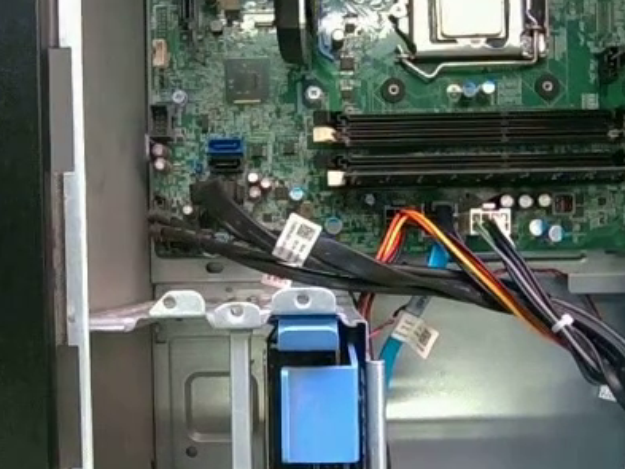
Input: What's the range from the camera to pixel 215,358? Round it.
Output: Roughly 32 centimetres.
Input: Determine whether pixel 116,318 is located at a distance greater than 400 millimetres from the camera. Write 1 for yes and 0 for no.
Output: 0
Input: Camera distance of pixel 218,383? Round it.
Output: Roughly 32 centimetres.
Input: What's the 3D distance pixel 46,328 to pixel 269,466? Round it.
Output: Roughly 7 centimetres.
